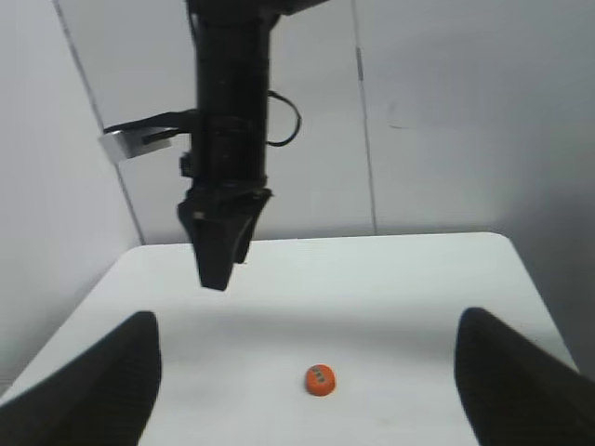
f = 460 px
[request] the cap, width
Write numbers in words.
[reply] thirty-one millimetres
[request] How far is the cap from where the picture was taken? Write numbers in words.
[reply] four hundred sixty-one millimetres
